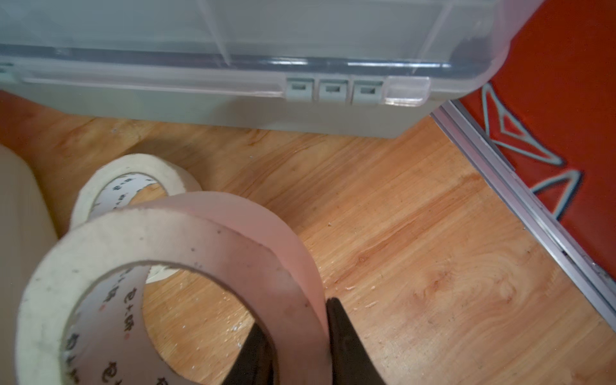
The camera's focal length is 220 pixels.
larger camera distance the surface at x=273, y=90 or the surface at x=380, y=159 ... The surface at x=380, y=159.
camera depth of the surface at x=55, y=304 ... 7.0 cm.
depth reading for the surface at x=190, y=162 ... 24.7 cm.
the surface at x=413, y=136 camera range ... 23.7 cm.
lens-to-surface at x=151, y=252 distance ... 6.6 cm.
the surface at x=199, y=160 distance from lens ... 24.7 cm.
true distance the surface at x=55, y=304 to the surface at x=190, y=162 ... 19.4 cm.
